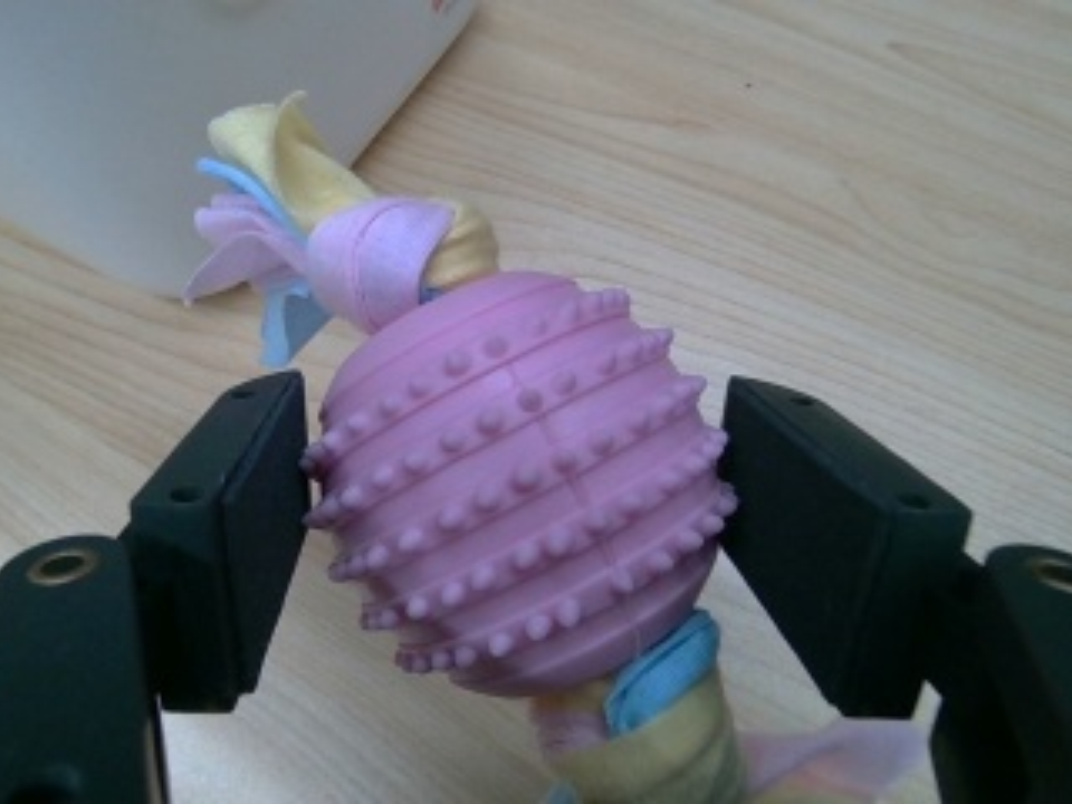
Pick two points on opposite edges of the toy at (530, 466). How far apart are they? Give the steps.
Actual span ≈ 4.8 cm
Edges: (341, 579), (681, 376)
Span in the image = sqrt((681 - 341)^2 + (579 - 376)^2) = 396 px
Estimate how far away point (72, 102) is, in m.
0.140
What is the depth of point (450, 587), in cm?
8.0
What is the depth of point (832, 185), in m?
0.224
